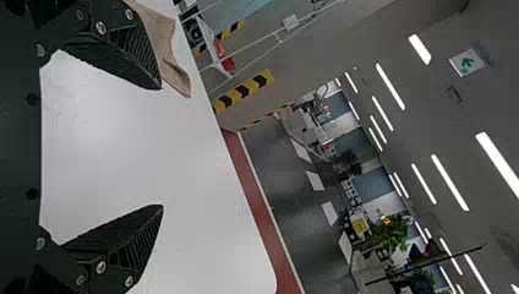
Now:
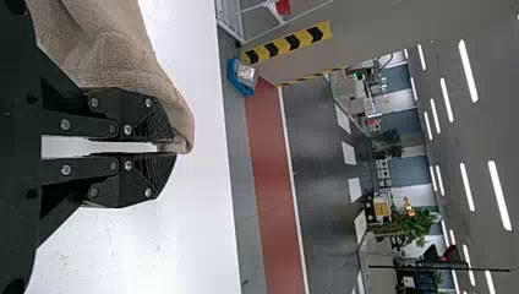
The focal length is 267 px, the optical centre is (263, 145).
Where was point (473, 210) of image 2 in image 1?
[435, 202]
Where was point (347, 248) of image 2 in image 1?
[340, 272]
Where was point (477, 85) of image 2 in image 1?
[401, 95]
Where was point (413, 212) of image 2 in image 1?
[388, 220]
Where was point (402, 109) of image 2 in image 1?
[349, 130]
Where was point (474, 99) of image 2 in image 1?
[402, 108]
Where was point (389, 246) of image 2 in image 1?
[377, 260]
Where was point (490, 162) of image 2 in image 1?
[432, 155]
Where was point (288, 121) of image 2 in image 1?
[253, 162]
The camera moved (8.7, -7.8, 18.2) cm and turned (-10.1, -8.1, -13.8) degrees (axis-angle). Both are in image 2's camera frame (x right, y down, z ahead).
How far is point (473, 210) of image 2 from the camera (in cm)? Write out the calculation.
Match in image 1: (435, 202)
Lens distortion: small
Corrected for the turn = (435, 202) rotated by (10.1, 8.1, 13.8) degrees = (471, 204)
Parallax in y = 204 - 210 = -6 px, too small to triangulate
Depth by eye ≈ 679.6 cm
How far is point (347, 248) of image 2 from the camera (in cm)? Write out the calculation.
Match in image 1: (340, 272)
Lens distortion: small
Corrected for the turn = (340, 272) rotated by (10.1, 8.1, 13.8) degrees = (349, 241)
Parallax in y = 241 - 248 = -7 px, too small to triangulate
Depth by eye ≈ 491.4 cm
